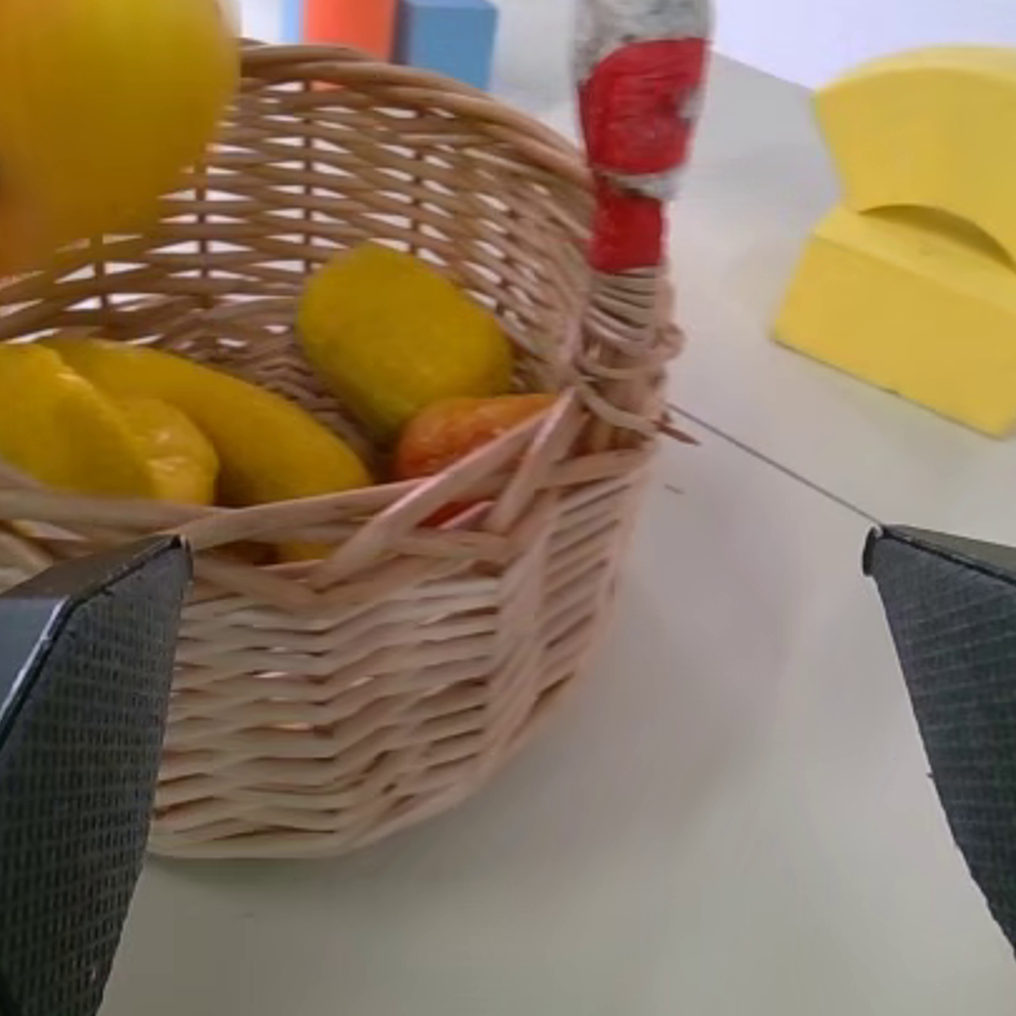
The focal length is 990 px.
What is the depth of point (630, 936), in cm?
20.2
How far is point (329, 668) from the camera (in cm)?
15.2
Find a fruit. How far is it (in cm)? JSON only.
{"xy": [395, 337], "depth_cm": 27.7}
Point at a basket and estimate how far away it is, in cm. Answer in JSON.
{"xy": [362, 683], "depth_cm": 16.2}
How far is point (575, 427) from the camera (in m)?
0.162
